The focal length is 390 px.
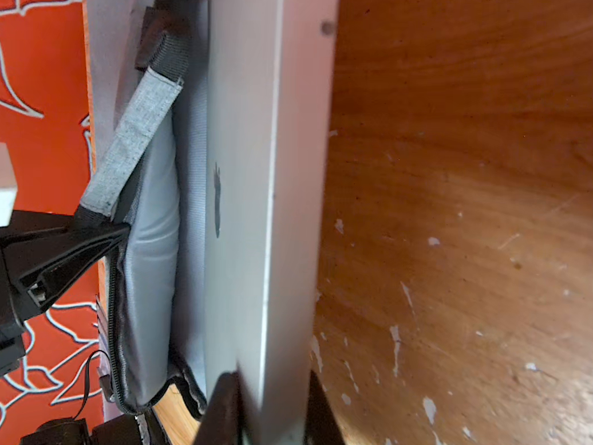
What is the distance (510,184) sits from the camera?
13.2cm

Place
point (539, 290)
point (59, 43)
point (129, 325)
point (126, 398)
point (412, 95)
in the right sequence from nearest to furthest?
point (539, 290) < point (412, 95) < point (129, 325) < point (126, 398) < point (59, 43)

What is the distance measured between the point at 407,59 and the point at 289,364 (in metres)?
0.13

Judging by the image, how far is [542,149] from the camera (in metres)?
0.12

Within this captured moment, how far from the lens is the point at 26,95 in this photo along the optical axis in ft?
1.98

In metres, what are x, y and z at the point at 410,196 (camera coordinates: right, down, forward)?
(0.046, -0.011, 0.163)

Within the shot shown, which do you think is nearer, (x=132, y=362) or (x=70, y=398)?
(x=132, y=362)

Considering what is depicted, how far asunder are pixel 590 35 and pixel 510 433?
0.12 metres

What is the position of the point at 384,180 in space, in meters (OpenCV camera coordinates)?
(0.038, -0.018, 0.171)

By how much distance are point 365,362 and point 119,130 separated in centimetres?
18.4

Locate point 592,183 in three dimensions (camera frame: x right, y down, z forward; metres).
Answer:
(0.084, -0.011, 0.115)

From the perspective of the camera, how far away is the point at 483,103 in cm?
13.3

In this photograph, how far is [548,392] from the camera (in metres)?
0.14

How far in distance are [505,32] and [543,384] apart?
10.7 centimetres

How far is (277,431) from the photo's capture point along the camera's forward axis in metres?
0.07

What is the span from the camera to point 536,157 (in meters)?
0.12

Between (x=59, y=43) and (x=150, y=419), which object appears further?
(x=59, y=43)

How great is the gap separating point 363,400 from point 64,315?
28.68 inches

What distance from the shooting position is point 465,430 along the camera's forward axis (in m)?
0.16

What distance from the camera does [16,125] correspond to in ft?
1.99

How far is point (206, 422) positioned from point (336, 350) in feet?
0.49

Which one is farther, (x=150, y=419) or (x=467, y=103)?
(x=150, y=419)

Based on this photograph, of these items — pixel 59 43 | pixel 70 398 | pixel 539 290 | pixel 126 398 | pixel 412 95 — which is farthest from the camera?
pixel 70 398
